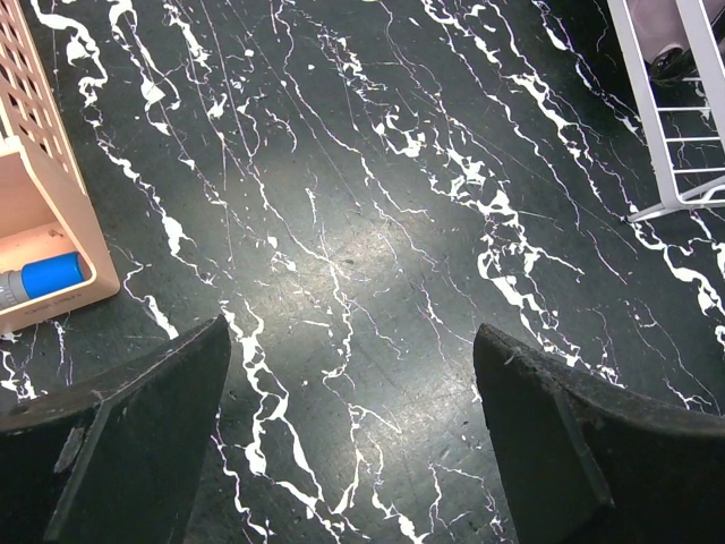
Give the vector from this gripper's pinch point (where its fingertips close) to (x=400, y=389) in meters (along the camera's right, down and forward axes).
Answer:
(0.034, 0.062, 0.164)

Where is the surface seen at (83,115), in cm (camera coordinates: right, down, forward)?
(-19.4, -11.4, 31.4)

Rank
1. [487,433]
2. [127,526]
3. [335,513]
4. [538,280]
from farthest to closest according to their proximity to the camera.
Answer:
[538,280], [487,433], [335,513], [127,526]

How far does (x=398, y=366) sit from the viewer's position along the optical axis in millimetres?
316

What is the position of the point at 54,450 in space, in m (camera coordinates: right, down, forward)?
(-0.044, 0.026, 0.064)

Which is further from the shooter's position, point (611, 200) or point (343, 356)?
point (611, 200)

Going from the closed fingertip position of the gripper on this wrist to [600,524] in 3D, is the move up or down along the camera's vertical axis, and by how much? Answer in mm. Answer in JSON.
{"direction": "down", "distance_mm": 22}

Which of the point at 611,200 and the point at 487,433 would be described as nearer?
the point at 487,433

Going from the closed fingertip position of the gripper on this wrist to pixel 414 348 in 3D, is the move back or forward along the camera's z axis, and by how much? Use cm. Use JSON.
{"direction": "forward", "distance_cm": 17.1}

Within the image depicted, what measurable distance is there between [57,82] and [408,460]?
0.366m

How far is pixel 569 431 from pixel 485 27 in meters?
0.400

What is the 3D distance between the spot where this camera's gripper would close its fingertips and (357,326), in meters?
0.169

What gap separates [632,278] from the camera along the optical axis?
363 mm

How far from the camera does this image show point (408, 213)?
341 mm

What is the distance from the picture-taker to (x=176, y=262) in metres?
0.305

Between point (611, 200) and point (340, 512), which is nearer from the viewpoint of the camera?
point (340, 512)

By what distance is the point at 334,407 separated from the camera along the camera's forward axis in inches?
11.95

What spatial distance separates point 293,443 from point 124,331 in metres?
0.134

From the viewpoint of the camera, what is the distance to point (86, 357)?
11.16 inches

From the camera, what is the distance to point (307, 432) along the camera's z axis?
297mm

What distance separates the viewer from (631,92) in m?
0.401

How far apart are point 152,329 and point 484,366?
236mm

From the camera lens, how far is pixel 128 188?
1.014 feet

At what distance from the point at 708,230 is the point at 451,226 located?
239 mm

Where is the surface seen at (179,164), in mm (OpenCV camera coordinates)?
(-126, -79, 318)

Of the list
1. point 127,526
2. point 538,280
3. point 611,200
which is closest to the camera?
point 127,526

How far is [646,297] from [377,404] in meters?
0.241
